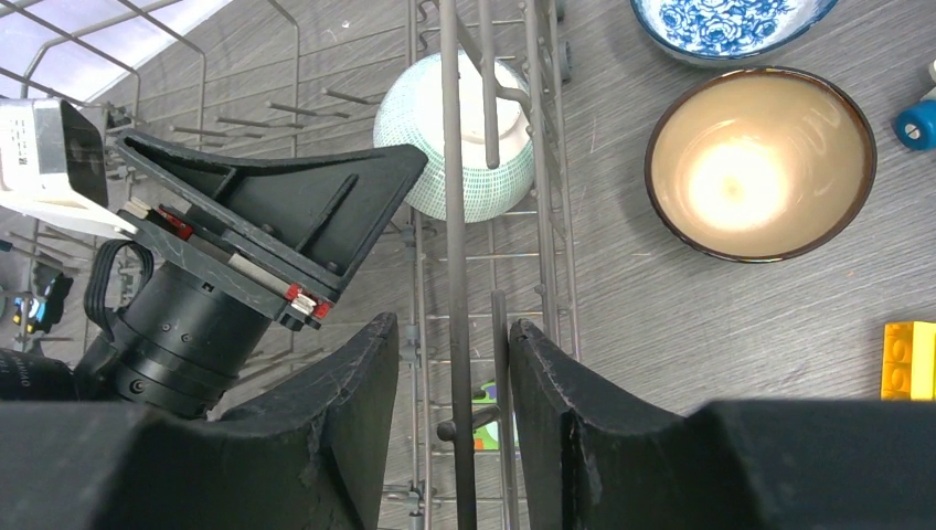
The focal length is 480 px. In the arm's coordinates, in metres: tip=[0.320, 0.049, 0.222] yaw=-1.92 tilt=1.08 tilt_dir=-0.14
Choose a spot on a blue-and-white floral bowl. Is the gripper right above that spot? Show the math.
Blue-and-white floral bowl: pixel (710, 32)
Spot straight below the gripper: (560, 343)
Gap right in the image ≈ 0.113 m
Gap up in the image ≈ 0.208 m
Image right, in the arm's axes = (cos(yaw), sin(yaw)) = (cos(-1.92), sin(-1.92)) = (-0.342, -0.940)
Image up, in the arm's axes = (-sin(yaw), cos(yaw)) = (0.940, -0.342)
Move = gap right * image right + gap up * image up = 0.113 * (-0.342, -0.940) + 0.208 * (0.940, -0.342) = (0.157, -0.177) m
Target = tip + move = (0.320, 0.049) + (0.157, -0.177) = (0.477, -0.128) m
Length of the move = sqrt(0.157^2 + (-0.177)^2) = 0.237 m
Lined up (within 0.02 m)? 0.237 >= 0.02, so no
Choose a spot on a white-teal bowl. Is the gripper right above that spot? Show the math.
White-teal bowl: pixel (407, 124)
Spot straight below the gripper: (560, 343)
Gap right in the image ≈ -0.058 m
Gap up in the image ≈ 0.116 m
Image right, in the arm's axes = (cos(yaw), sin(yaw)) = (cos(-1.92), sin(-1.92)) = (-0.342, -0.940)
Image up, in the arm's axes = (-sin(yaw), cos(yaw)) = (0.940, -0.342)
Move = gap right * image right + gap up * image up = -0.058 * (-0.342, -0.940) + 0.116 * (0.940, -0.342) = (0.129, 0.015) m
Target = tip + move = (0.320, 0.049) + (0.129, 0.015) = (0.449, 0.064) m
Length of the move = sqrt(0.129^2 + 0.015^2) = 0.130 m
Lined up (within 0.02 m)? 0.130 >= 0.02, so no
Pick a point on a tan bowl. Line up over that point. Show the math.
Tan bowl: pixel (762, 162)
Spot straight below the gripper: (560, 343)
Gap right in the image ≈ 0.133 m
Gap up in the image ≈ 0.110 m
Image right, in the arm's axes = (cos(yaw), sin(yaw)) = (cos(-1.92), sin(-1.92)) = (-0.342, -0.940)
Image up, in the arm's axes = (-sin(yaw), cos(yaw)) = (0.940, -0.342)
Move = gap right * image right + gap up * image up = 0.133 * (-0.342, -0.940) + 0.110 * (0.940, -0.342) = (0.058, -0.163) m
Target = tip + move = (0.320, 0.049) + (0.058, -0.163) = (0.378, -0.114) m
Length of the move = sqrt(0.058^2 + (-0.163)^2) = 0.173 m
Lined up to begin with (within 0.02 m)? 0.173 >= 0.02, so no
